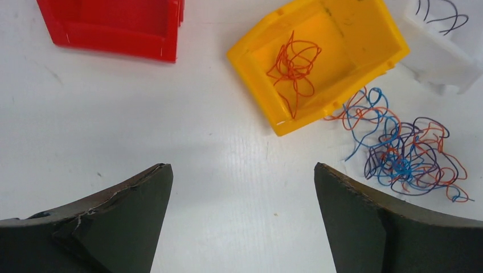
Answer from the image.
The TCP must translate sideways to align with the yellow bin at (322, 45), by 0.114 m right.
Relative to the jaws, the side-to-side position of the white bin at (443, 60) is 0.275 m right.
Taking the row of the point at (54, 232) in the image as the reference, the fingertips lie above it.
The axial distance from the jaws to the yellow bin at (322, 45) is 0.244 m.
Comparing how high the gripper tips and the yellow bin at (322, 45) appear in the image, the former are lower.
